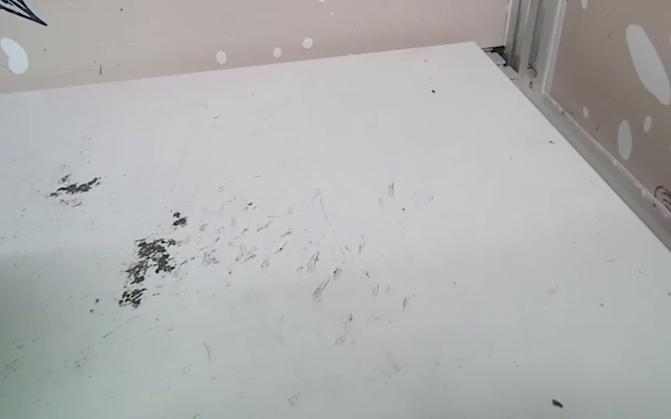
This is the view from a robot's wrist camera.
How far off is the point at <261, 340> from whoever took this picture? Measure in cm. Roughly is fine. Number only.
26
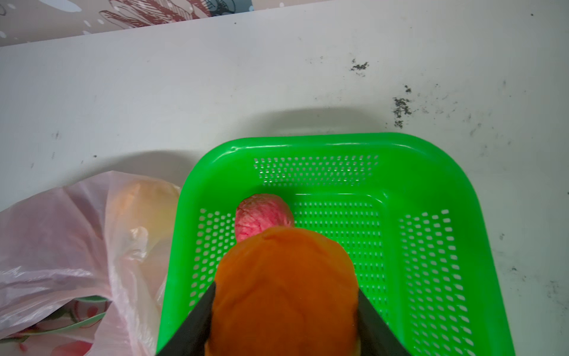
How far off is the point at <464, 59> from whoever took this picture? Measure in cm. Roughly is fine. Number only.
30
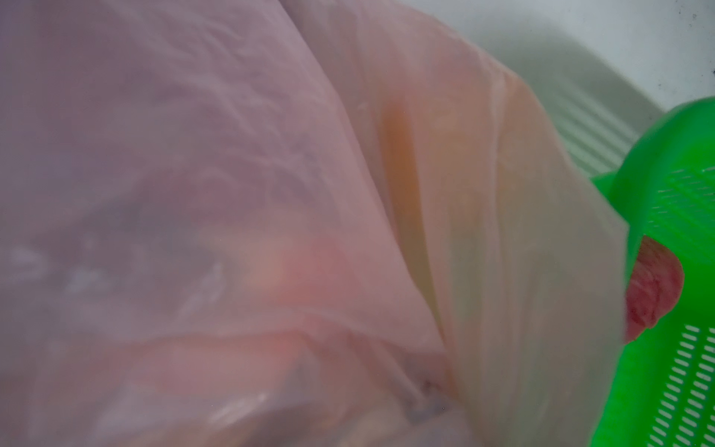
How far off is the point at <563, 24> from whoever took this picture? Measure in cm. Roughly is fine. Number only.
19
